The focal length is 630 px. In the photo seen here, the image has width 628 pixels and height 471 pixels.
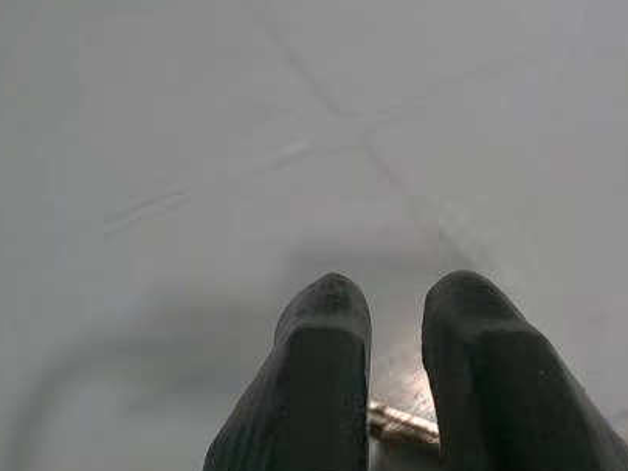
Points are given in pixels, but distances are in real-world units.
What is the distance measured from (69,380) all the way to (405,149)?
0.101m

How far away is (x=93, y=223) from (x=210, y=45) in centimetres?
8.6

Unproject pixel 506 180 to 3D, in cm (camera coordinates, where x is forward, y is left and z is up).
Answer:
(16.2, -5.0, 1.4)

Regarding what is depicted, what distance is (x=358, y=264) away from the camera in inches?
5.68

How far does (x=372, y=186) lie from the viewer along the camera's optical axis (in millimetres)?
161

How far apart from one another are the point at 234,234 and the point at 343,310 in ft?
0.222

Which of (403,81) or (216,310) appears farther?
(403,81)

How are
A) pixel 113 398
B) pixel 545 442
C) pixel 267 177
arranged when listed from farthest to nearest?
pixel 267 177, pixel 113 398, pixel 545 442

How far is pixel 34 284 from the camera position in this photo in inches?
5.54

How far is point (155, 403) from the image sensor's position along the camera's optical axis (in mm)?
120

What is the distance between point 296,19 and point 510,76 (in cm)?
7.8

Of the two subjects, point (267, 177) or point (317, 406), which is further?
point (267, 177)

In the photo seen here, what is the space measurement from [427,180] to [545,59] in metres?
0.080

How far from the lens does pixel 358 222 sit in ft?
0.502

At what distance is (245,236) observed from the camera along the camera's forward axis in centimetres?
14.9

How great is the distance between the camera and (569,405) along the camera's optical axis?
6.4 cm

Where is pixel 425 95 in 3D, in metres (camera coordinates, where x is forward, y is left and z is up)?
(0.191, -0.034, 0.042)

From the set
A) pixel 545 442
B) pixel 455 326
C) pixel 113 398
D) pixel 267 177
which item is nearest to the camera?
pixel 545 442

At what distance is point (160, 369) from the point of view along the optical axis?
0.412ft

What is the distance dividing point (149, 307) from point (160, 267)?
11 mm

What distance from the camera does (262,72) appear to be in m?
0.199

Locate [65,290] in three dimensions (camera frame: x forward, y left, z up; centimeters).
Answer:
(13.9, 5.4, -1.2)
